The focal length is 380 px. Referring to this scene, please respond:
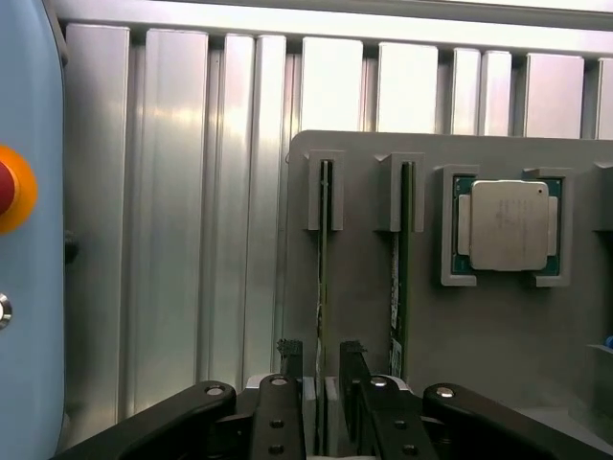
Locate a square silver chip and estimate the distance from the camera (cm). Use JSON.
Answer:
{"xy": [508, 225], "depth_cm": 17.8}

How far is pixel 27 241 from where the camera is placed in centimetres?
15.3

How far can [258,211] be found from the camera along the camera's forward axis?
0.641 feet

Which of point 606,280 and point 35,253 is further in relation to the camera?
point 606,280

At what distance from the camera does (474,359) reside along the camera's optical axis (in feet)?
0.633

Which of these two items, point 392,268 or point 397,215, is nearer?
point 397,215

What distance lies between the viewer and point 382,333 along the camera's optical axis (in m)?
0.190

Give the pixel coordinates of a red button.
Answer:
[5,187]

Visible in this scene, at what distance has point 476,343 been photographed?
19.3cm

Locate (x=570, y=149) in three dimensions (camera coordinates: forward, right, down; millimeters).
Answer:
(194, 138, -44)

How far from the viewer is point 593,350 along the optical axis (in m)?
0.196

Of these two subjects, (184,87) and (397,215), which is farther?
(184,87)

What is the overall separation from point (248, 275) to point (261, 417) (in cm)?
11.0

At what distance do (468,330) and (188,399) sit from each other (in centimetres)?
14.9

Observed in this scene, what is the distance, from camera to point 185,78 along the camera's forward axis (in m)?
0.192

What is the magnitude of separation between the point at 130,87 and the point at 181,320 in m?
0.123

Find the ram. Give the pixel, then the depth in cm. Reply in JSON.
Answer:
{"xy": [323, 278], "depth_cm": 17.0}

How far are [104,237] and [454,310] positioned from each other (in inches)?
7.17

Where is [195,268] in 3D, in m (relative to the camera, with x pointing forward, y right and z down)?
(0.195, -0.057, 0.018)

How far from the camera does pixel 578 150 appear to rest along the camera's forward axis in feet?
0.638
